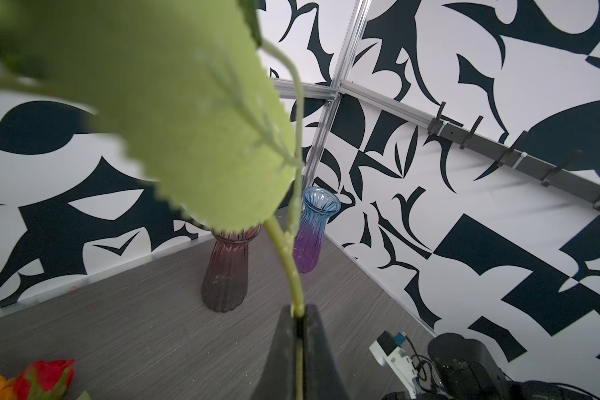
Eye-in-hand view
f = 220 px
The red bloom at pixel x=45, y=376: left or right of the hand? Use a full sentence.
In the photo, the red bloom at pixel x=45, y=376 is found to the left of the gripper.
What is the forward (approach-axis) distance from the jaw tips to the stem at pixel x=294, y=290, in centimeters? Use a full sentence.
The remaining forward travel before the fingers are even with the stem at pixel x=294, y=290 is 0.8 cm.
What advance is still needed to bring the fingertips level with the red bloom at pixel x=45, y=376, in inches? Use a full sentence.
Projected onto the approach axis, the distance from the fingertips to the red bloom at pixel x=45, y=376 comes to 4.3 in.
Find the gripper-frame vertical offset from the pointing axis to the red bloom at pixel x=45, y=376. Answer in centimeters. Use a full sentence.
The TCP, moving up or down in the gripper's own frame to center on the red bloom at pixel x=45, y=376, needs to go 26.0 cm down.
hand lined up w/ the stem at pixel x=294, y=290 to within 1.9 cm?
yep
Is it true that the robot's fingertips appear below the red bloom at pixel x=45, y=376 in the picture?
Nope.
